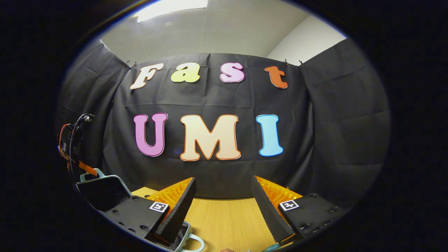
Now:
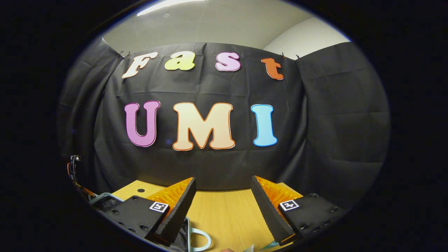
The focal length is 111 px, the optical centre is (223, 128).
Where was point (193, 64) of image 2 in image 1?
[198, 76]
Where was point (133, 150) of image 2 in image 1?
[142, 159]
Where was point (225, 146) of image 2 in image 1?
[231, 157]
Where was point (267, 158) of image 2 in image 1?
[273, 167]
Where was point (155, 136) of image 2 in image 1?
[163, 147]
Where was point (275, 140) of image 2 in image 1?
[281, 149]
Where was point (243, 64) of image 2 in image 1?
[247, 74]
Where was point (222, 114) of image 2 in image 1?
[227, 126]
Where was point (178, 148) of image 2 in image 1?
[185, 158]
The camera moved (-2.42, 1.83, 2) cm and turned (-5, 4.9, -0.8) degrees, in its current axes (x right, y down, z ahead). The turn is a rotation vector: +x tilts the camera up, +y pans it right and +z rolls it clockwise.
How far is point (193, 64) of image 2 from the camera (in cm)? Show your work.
In image 1: (198, 76)
Lens distortion: too large to triangulate
Depth by eye: about 69.1 cm
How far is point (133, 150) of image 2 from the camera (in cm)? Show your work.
In image 1: (142, 159)
Lens distortion: too large to triangulate
Depth by eye: about 54.6 cm
